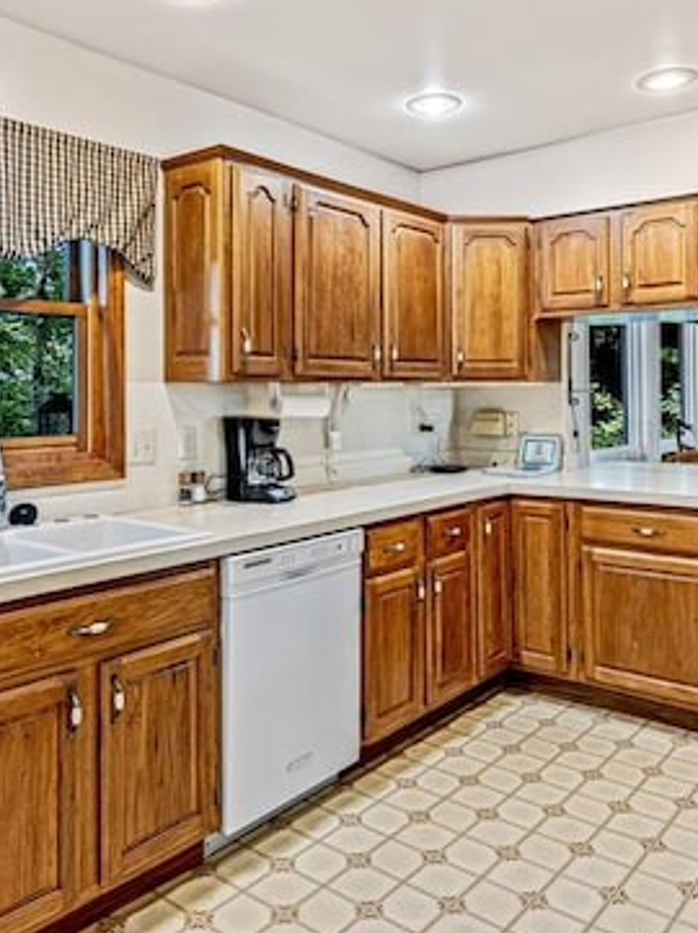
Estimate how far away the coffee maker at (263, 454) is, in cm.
315.0
